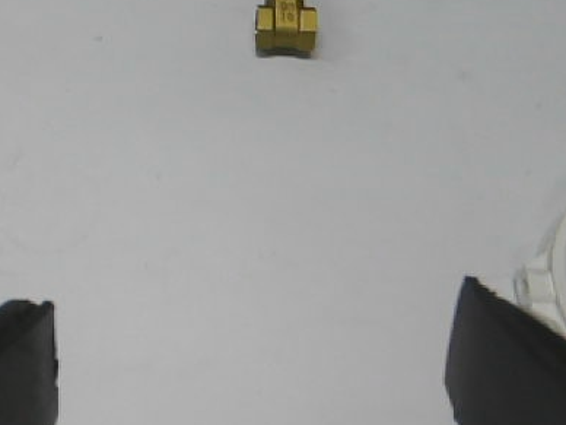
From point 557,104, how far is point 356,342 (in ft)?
0.62

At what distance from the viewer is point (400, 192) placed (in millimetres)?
385

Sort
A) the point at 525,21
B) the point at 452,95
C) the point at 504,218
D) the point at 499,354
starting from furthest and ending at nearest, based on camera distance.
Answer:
the point at 525,21 → the point at 452,95 → the point at 504,218 → the point at 499,354

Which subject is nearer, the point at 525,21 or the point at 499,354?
the point at 499,354

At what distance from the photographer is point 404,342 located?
0.35 m

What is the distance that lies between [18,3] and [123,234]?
160 millimetres

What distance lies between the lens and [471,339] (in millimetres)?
115

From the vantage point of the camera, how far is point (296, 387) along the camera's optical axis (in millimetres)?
336

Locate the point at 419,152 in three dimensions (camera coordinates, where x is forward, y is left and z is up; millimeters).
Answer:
(397, -75, 33)

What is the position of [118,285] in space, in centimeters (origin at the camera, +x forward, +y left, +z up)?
(34.6, 8.0, -3.5)

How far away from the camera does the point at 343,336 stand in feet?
1.14

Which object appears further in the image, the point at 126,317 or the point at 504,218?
the point at 504,218

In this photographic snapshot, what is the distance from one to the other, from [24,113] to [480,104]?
25.5cm

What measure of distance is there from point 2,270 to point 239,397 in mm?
129

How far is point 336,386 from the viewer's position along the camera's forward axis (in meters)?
0.34

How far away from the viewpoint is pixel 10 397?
97 millimetres

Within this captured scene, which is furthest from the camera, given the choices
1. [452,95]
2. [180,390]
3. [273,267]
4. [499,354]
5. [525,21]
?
[525,21]

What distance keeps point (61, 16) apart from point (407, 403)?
28.3 centimetres

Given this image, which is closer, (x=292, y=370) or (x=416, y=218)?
(x=292, y=370)

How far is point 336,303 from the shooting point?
1.165 feet

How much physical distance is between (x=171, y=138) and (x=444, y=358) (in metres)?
0.18

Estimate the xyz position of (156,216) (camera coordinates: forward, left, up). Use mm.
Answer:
(363, 64, -2)

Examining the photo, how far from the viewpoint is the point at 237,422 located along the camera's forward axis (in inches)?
12.84
